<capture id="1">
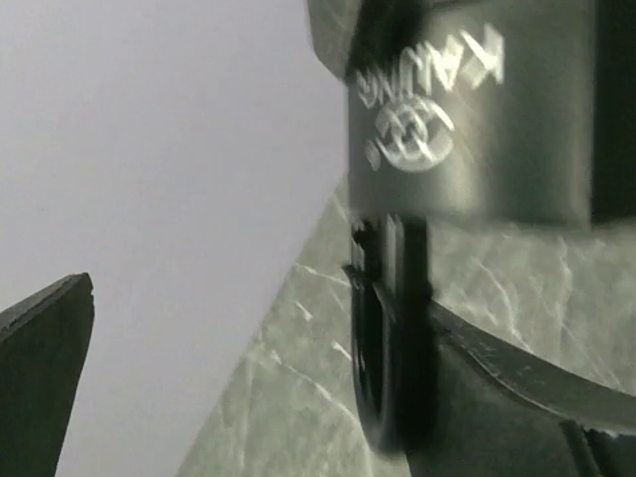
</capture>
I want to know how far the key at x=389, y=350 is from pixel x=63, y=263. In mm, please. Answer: ~563mm
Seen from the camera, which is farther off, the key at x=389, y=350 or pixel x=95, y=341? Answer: Pixel x=95, y=341
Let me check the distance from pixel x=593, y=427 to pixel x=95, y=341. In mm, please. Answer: ~637mm
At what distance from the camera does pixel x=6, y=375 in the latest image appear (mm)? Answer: ~94mm
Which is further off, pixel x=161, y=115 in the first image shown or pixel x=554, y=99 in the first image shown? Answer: Pixel x=161, y=115 in the first image shown
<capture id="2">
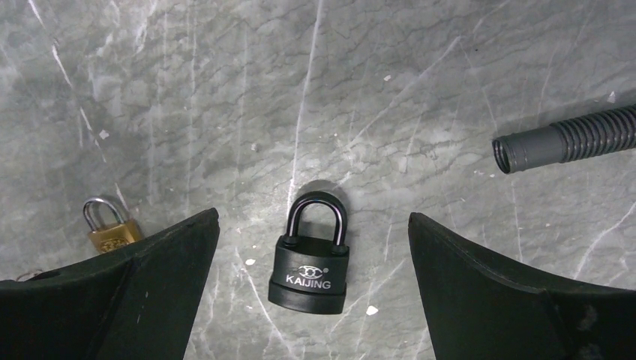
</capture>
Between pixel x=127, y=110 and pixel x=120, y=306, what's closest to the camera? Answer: Pixel x=120, y=306
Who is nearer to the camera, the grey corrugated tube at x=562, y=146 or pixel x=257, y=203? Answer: The grey corrugated tube at x=562, y=146
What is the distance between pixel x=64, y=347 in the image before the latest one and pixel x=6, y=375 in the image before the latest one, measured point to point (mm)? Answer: ~31mm
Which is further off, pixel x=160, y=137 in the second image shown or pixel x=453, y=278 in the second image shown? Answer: Pixel x=160, y=137 in the second image shown
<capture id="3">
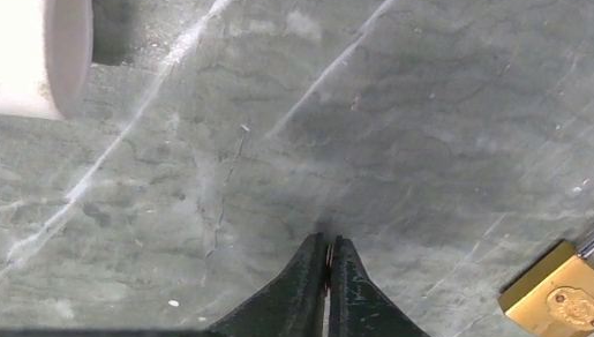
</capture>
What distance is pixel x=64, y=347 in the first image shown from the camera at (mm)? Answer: ~124mm
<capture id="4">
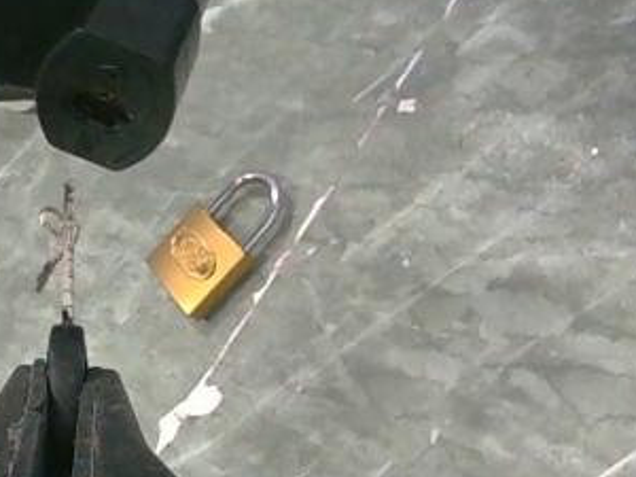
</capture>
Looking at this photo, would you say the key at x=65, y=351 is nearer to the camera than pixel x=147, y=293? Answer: Yes
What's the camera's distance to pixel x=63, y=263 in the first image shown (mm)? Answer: ~592mm
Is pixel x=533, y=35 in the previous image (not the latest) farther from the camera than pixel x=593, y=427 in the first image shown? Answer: Yes
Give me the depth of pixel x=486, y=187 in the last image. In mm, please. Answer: ~311mm
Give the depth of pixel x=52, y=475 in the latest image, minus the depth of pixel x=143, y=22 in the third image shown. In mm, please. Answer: -28mm
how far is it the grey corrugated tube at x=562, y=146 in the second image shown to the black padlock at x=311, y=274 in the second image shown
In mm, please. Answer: ~173mm
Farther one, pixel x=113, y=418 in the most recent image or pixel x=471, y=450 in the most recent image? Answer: Pixel x=471, y=450 in the most recent image
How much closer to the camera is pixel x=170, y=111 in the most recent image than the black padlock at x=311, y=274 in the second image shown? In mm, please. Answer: 42mm
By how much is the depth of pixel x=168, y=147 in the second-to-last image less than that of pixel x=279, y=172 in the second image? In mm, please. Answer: 94mm
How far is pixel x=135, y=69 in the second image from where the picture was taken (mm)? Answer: ~213mm
